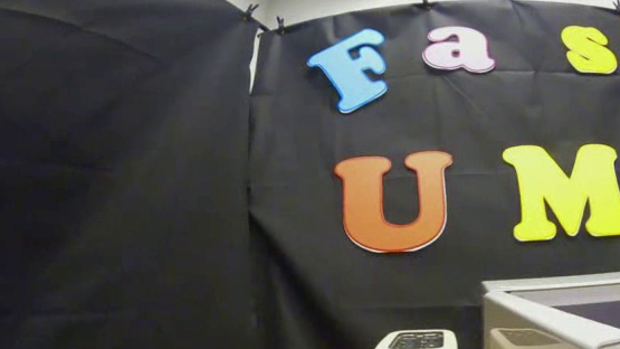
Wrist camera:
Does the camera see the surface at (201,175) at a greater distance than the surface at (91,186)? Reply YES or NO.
YES

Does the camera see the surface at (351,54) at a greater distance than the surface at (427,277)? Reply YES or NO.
YES

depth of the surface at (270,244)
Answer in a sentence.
The surface at (270,244) has a depth from the camera of 981 millimetres.

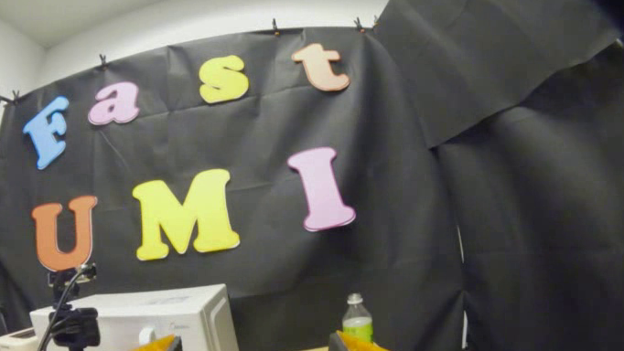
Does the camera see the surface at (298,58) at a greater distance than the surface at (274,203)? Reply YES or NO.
YES

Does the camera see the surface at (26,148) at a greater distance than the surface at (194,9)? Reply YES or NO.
NO

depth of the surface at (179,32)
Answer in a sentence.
The surface at (179,32) has a depth from the camera of 1411 millimetres.

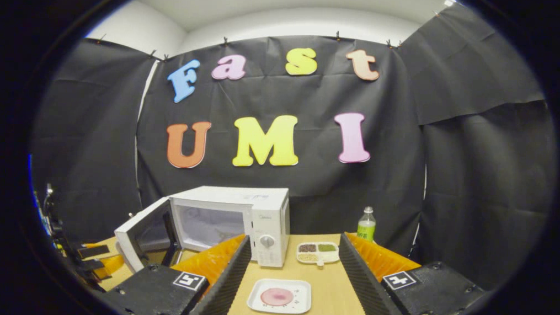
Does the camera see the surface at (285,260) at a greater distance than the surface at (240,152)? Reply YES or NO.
NO

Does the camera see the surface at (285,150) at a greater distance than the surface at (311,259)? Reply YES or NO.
YES

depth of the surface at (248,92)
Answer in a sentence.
The surface at (248,92) has a depth from the camera of 912 millimetres.

